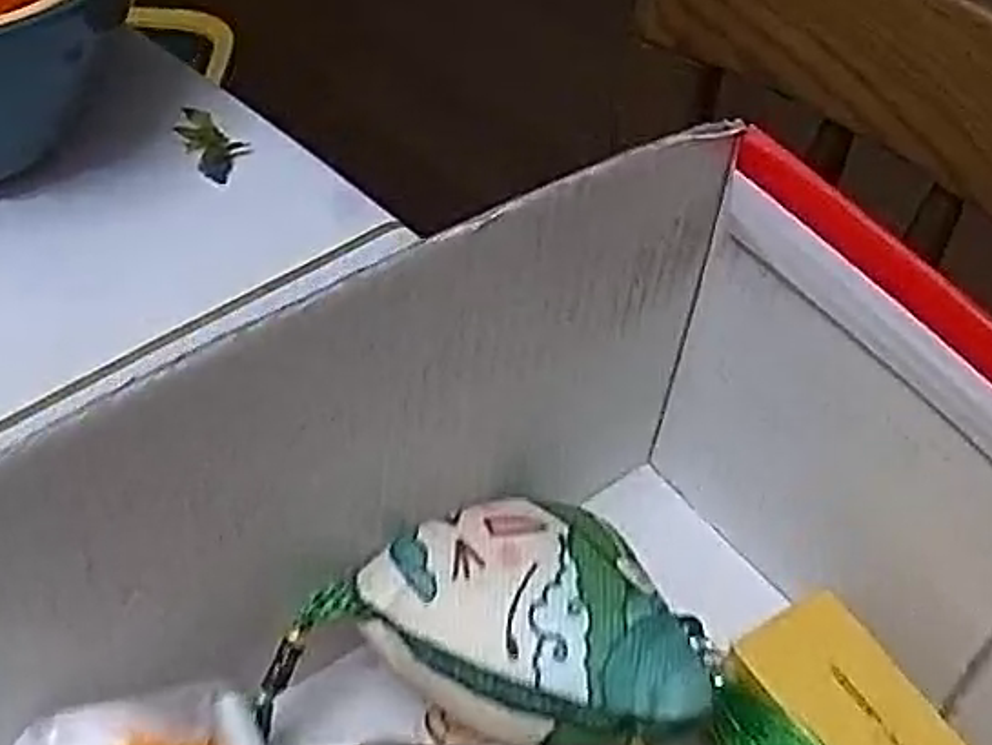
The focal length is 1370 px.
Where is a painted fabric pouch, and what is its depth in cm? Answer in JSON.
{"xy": [525, 620], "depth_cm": 25.4}
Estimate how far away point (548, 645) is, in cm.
25.0
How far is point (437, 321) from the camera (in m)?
0.247
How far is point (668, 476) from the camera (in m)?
0.340
